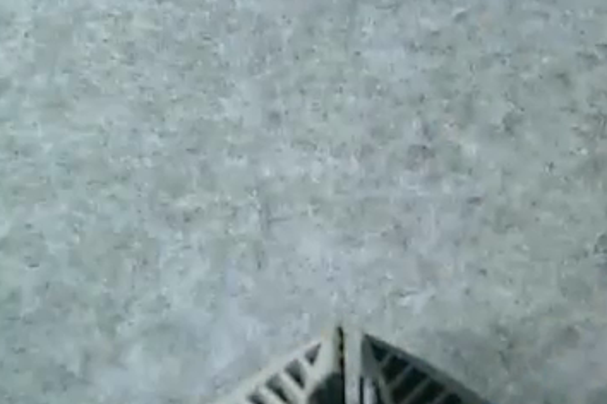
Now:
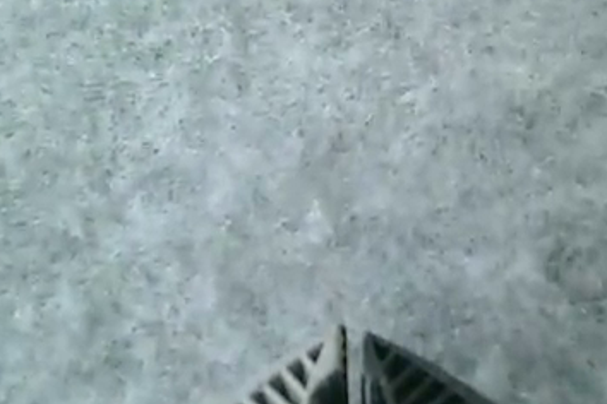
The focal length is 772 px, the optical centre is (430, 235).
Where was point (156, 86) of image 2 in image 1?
[181, 248]
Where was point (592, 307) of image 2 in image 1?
out of view
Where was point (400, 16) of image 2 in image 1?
[409, 227]
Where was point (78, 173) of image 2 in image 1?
[90, 315]
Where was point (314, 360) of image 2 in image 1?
on the gripper
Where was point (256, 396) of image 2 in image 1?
on the gripper
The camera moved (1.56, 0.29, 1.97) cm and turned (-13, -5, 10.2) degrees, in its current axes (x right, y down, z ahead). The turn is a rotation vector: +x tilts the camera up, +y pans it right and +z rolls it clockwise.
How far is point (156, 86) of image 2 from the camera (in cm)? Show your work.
In image 1: (181, 248)
Lens distortion: small
With the camera's turn undone = (181, 248) rotated by (13, 5, -10.2) degrees = (241, 111)
Parallax in x = 241 - 156 = 85 px
Pixels from centre = 241 - 430 = -189 px
Depth = (focal length * move right - pixels from centre * move ahead) / parallax = (772 * 1.56 - (-189) * 1.97) / 85 = (1204.32 - (-372.33)) / 85 = 1576.65 / 85 = 18.5 cm
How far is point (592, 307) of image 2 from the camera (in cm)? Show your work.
In image 1: out of view, so can't triangulate
Estimated depth ~ 16.1 cm
